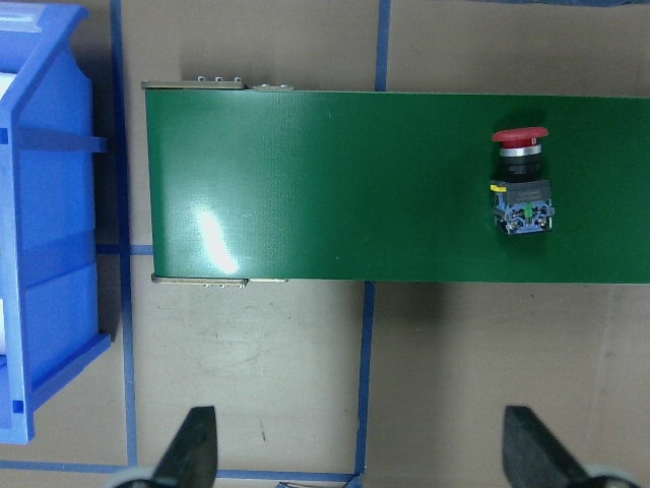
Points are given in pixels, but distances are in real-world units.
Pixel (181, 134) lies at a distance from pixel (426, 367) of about thirty-two centimetres.
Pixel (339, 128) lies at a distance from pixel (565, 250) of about twenty-one centimetres.
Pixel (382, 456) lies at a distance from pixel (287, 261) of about twenty-five centimetres.
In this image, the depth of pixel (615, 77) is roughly forty-three centimetres.
